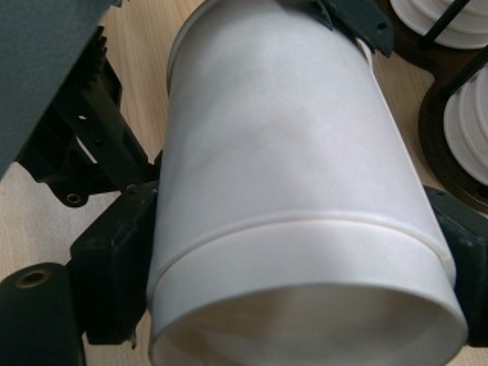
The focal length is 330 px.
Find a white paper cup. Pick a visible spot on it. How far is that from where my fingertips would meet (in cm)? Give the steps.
Where the fingertips would meet: pixel (278, 202), depth ≈ 11.2 cm
White paper cup: pixel (304, 270), depth ≈ 4.5 cm
Forward = object depth − fingertip depth = 4.5 − 11.2 = -6.7 cm
Right of the fingertips ≈ -0.2 cm
Down from the fingertips ≈ 0.5 cm
Straight-line distance = √(forward² + right² + down²) = √((-6.7)² + (-0.2)² + 0.5²) = 6.7 cm
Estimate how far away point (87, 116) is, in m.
0.104
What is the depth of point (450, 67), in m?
0.214
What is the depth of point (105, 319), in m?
0.068
